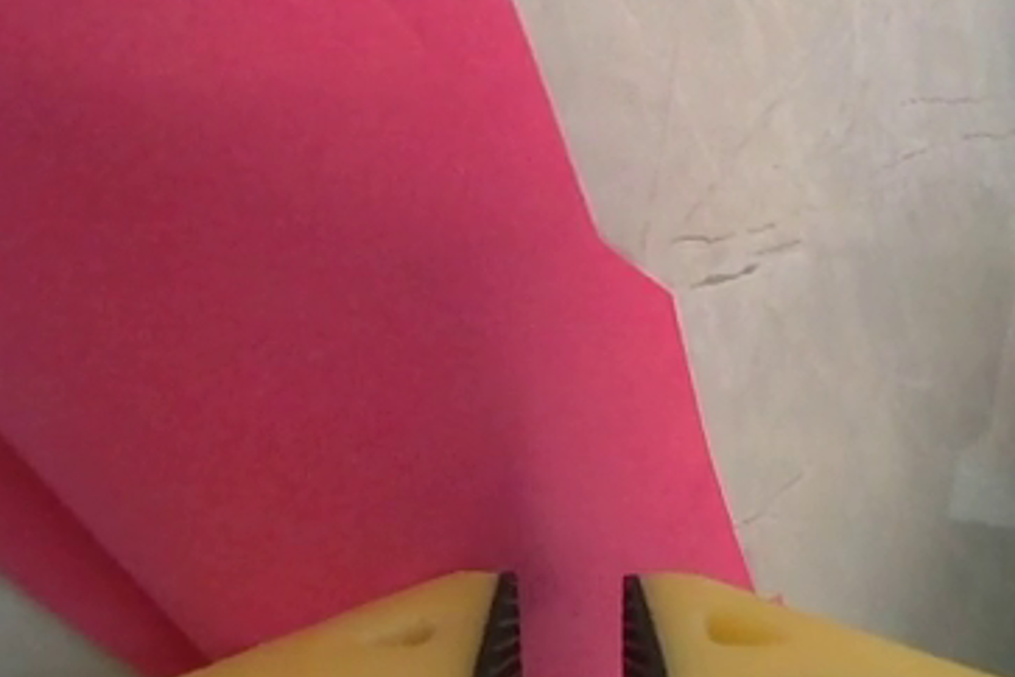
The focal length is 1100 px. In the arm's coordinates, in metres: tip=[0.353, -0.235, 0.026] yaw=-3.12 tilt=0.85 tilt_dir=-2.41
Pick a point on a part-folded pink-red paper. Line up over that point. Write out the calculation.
Part-folded pink-red paper: at (132, 197)
Going straight down, the gripper lands at: (511, 608)
Error right in the picture ≈ -0.034 m
Error up in the picture ≈ 0.036 m
Picture right, in the arm's axes = (cos(yaw), sin(yaw)) = (cos(-3.12), sin(-3.12)) = (-1.000, -0.022)
Picture up, in the arm's axes = (-sin(yaw), cos(yaw)) = (0.022, -1.000)
Move = error right × picture right + error up × picture up = -0.034 × (-1.000, -0.022) + 0.036 × (0.022, -1.000) = (0.035, -0.035) m
Target = tip + move = (0.353, -0.235) + (0.035, -0.035) = (0.388, -0.270) m
Distance to move = √(0.035² + (-0.035)²) = 0.049 m
Already lined up (within 0.02 m)? 0.049 ≥ 0.02, so no
